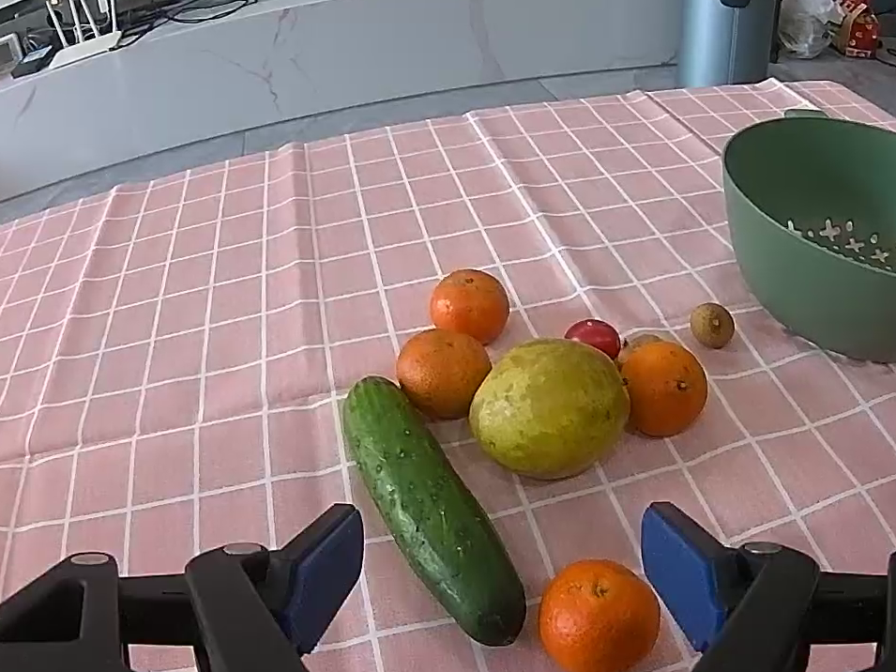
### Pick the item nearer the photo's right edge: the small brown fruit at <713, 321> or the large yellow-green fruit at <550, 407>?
the small brown fruit

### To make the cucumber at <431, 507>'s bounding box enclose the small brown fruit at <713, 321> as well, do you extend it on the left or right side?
right

